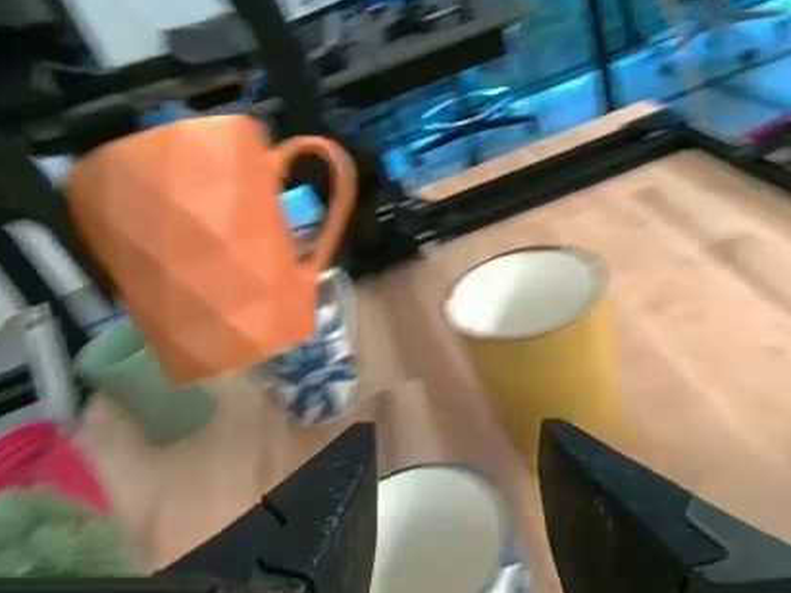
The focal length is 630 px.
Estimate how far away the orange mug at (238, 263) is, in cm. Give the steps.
Real span ≈ 9.7 cm
Opposite edges: (187, 121), (272, 354)
Span in pixels = √((272 − 187)² + (354 − 121)²) = 248 px
Distance = focal length × real span ÷ span in pixels = 630 × 9.7 ÷ 248 = 24.6 cm
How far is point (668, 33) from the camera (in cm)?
347.5
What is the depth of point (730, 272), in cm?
50.5
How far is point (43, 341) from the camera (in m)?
0.670
